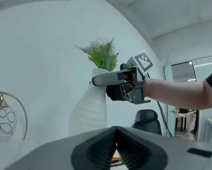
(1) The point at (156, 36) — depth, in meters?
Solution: 2.702 meters
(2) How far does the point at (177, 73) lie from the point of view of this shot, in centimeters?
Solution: 250.4 centimeters
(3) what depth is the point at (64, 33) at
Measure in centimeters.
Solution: 56.3 centimeters
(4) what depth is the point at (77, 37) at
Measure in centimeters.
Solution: 62.8 centimeters
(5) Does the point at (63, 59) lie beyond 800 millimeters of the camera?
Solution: No
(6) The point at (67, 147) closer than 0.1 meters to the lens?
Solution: Yes
